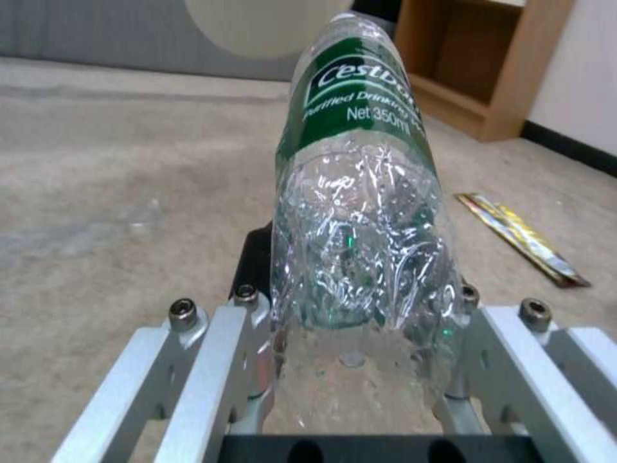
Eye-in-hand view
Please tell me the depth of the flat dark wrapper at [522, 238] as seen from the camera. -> 501 millimetres
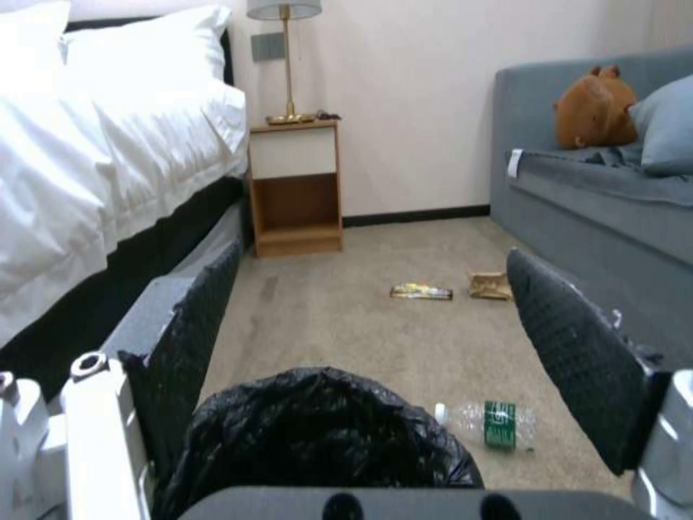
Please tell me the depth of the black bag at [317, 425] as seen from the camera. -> 378 millimetres
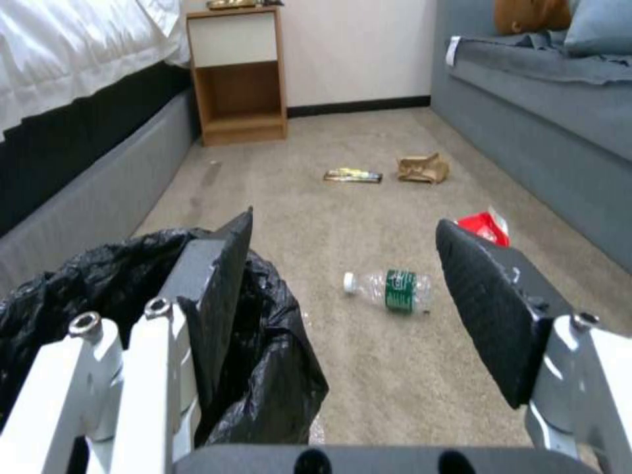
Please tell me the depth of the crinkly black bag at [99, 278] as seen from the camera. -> 329 millimetres
